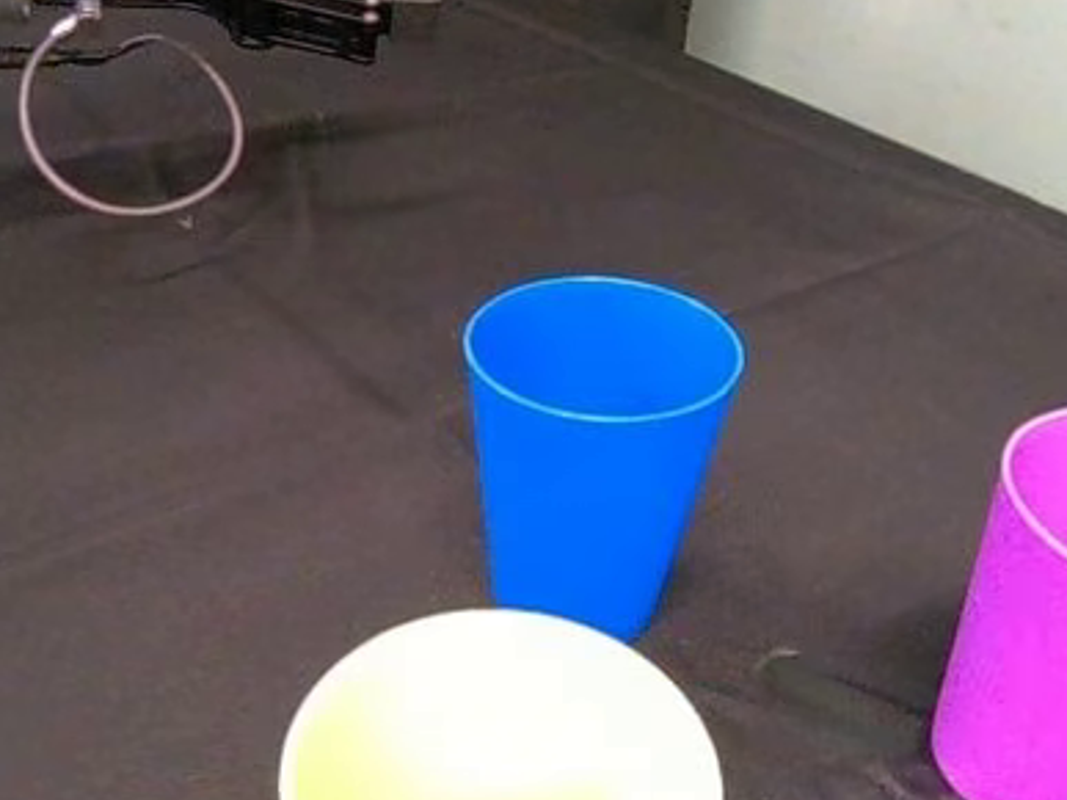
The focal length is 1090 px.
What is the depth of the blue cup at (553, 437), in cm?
25.0
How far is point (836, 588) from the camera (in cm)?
30.8
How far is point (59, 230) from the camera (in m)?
0.479
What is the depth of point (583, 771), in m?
0.177
